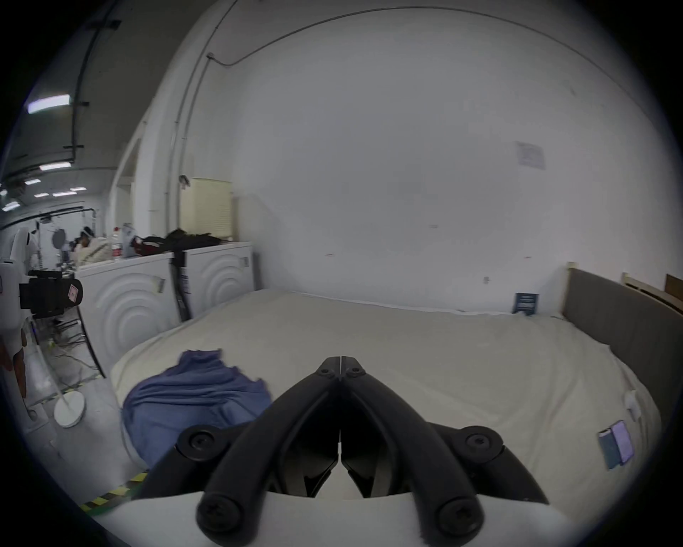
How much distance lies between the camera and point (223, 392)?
0.396 m

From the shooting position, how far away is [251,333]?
2.478ft

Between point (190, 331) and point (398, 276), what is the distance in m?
1.134

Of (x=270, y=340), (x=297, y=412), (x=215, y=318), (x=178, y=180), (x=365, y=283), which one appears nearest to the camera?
(x=297, y=412)

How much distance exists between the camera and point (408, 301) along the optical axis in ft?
3.877

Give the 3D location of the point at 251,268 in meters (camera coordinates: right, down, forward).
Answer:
(-0.679, -0.038, 1.431)

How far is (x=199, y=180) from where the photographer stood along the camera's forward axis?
1.112 m

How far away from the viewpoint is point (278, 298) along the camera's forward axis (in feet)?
3.854

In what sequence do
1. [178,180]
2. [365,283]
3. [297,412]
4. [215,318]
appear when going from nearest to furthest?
[297,412], [215,318], [365,283], [178,180]

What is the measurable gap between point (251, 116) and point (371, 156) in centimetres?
126.4

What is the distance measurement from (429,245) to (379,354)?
725 mm

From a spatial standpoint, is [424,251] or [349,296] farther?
[349,296]

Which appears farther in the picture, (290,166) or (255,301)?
(290,166)

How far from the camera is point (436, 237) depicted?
105.7cm

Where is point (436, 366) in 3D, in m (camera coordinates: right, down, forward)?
(0.298, 0.291, 0.547)

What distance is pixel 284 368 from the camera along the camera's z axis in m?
0.558

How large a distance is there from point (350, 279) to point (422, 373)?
0.839 metres

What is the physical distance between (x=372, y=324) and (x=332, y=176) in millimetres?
950

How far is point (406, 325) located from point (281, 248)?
105.0 centimetres

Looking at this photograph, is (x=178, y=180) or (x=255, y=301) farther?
(x=178, y=180)

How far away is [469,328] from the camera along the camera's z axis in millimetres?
775

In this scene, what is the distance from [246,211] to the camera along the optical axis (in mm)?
1548

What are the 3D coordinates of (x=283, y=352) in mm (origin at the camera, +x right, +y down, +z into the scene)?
(-198, 269, 638)
